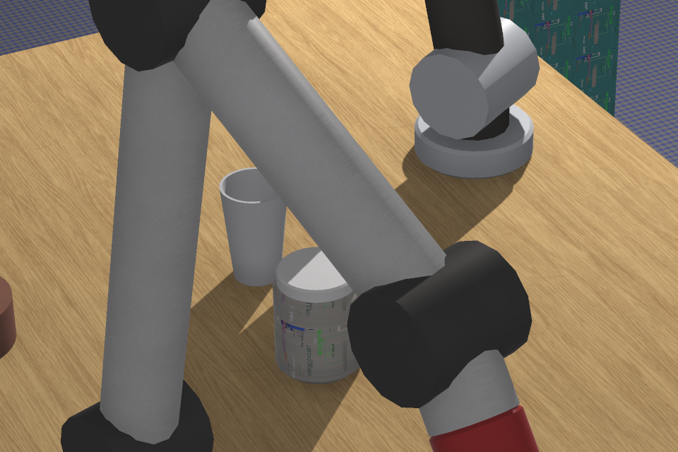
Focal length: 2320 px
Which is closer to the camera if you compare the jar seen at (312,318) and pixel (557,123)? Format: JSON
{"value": "jar seen at (312,318)"}
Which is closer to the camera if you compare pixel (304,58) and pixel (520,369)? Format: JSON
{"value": "pixel (520,369)"}
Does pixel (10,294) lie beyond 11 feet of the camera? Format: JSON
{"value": false}
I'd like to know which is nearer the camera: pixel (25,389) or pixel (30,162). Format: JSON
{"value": "pixel (25,389)"}
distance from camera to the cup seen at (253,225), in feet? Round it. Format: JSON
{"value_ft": 8}
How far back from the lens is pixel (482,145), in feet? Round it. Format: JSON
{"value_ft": 8}
